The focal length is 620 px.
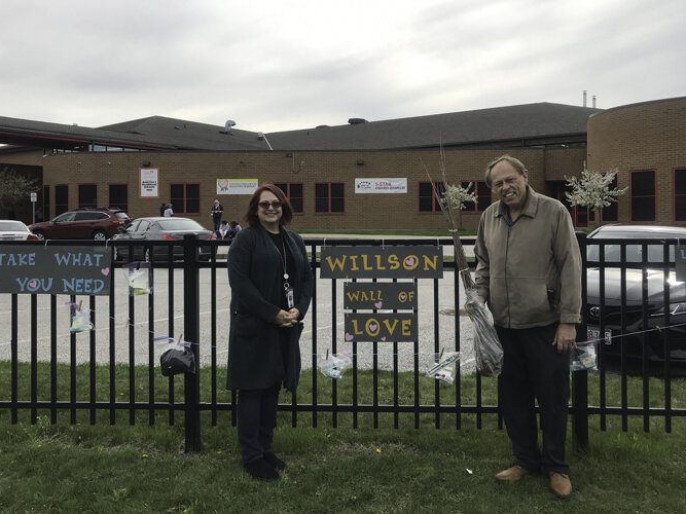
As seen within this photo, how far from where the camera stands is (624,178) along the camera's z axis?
93.4 feet

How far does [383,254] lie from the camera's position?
3922 millimetres

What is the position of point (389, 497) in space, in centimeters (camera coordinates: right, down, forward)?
(25, 127, 328)

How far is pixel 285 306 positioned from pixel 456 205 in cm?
2820

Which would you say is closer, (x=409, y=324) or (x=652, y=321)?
(x=409, y=324)

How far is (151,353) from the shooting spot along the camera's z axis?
4040 millimetres

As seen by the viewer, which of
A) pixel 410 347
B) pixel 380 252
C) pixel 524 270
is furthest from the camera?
pixel 410 347

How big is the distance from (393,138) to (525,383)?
43393 mm

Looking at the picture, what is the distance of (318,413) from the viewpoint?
470cm

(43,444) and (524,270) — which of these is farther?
(43,444)

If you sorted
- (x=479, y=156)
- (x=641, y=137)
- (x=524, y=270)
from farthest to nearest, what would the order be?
(x=479, y=156) > (x=641, y=137) > (x=524, y=270)

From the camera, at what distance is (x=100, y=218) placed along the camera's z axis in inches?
1046

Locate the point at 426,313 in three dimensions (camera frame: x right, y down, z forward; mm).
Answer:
(1280, 860, 9508)

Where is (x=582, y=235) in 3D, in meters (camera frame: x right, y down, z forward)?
(1.41, -0.12, 3.62)

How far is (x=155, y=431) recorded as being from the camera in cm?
422

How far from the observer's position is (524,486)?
3.35 m

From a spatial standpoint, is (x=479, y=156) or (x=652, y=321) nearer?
(x=652, y=321)

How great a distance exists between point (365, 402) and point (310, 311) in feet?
15.2

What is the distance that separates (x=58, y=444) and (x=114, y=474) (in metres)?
0.67

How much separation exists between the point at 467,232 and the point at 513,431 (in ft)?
101

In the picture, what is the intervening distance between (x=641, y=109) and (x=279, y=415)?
2727cm

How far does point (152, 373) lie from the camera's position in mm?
4111

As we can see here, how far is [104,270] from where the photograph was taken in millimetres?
4046
